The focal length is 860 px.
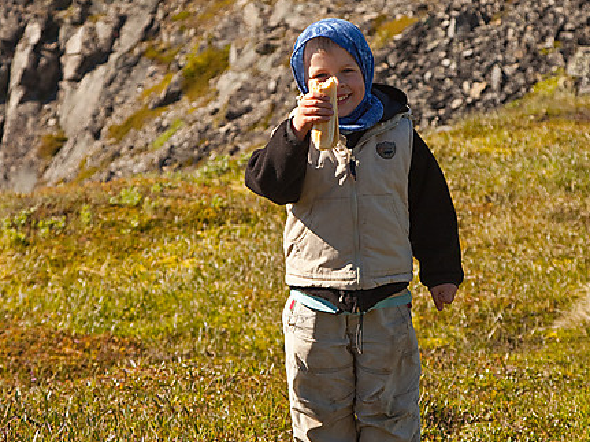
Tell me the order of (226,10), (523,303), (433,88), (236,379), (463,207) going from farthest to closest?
(226,10)
(433,88)
(463,207)
(523,303)
(236,379)

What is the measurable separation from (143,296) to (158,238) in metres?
3.07

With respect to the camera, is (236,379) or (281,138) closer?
(281,138)

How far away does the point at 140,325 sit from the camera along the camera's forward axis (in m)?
10.9

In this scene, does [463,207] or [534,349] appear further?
[463,207]

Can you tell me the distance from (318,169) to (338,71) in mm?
540

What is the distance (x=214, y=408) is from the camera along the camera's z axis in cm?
735

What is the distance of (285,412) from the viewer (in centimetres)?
735

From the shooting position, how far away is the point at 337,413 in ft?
15.8

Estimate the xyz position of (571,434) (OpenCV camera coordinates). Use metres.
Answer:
(2.24, 1.73, 6.92)

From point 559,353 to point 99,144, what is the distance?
6648cm

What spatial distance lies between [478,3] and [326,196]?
5172 centimetres

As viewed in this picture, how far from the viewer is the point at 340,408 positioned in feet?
15.8

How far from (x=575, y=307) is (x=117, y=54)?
73691mm

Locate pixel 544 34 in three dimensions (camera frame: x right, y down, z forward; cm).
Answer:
(1326, -991, 4513)

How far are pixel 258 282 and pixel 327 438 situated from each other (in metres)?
7.29

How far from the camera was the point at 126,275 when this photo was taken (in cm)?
1289

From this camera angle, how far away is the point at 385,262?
4.65 meters

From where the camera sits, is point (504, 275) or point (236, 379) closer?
point (236, 379)

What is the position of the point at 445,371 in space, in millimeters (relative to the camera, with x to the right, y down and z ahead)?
(1539, 1536, 8742)

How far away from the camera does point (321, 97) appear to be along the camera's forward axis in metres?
4.41

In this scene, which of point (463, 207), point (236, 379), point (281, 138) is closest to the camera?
point (281, 138)

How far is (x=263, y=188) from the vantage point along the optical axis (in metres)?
4.64
